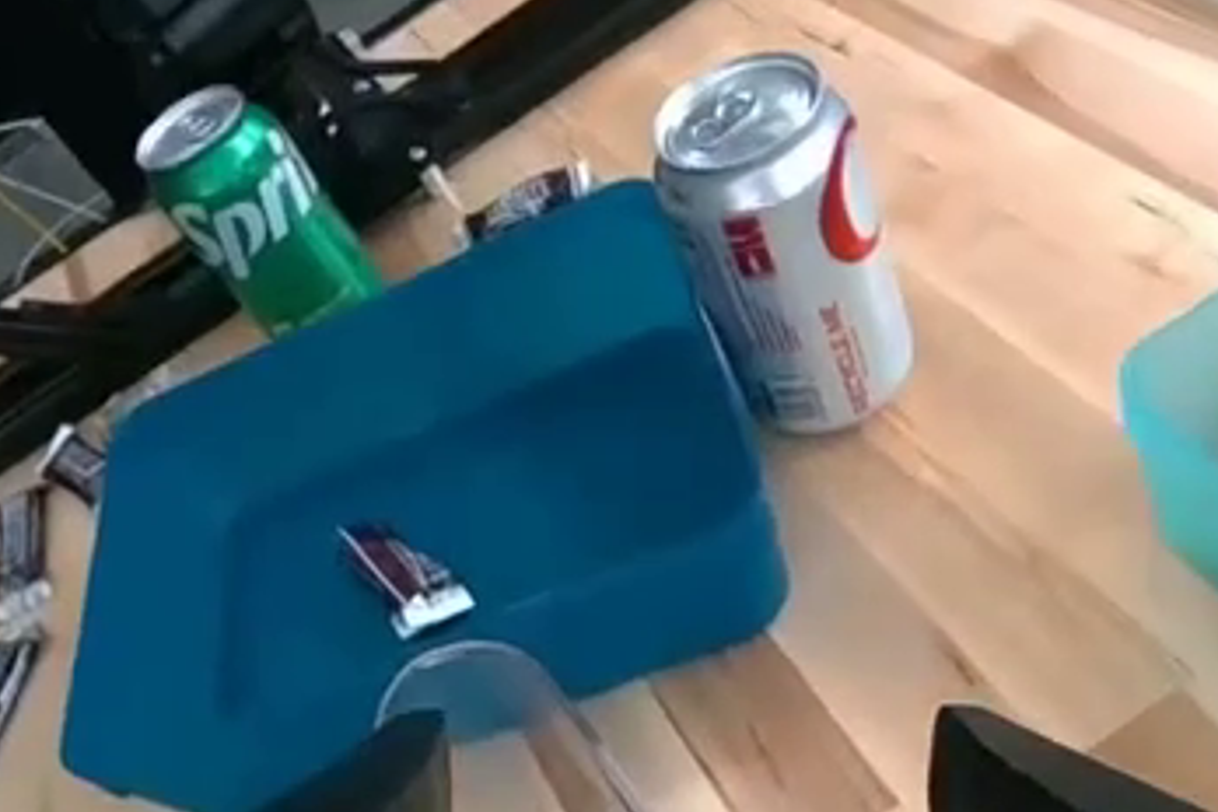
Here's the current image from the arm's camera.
Direction check: does moving the silver can @ (761, 169) to the blue tray @ (502, 414) mean going left or right in the image?
left

Does the silver can @ (761, 169) have a width below 10 cm? Write 1 for yes and 0 for no.
1

Someone wants to drag the green can @ (253, 215) to the silver can @ (761, 169). Do they drag it right or left in the picture?
right

Within the camera frame, is the blue tray @ (502, 414) situated up or down from the silver can @ (761, 169)?
down

The green can @ (253, 215) is the goal: which vertical direction on screen gets the blue tray @ (502, 414) there?
up

Quick one: is the silver can @ (761, 169) farther from the lens than the green can @ (253, 215), or closer?
closer

The silver can @ (761, 169) is staying where it is; to get the blue tray @ (502, 414) there, must it go farther from the camera or closer to it?
closer

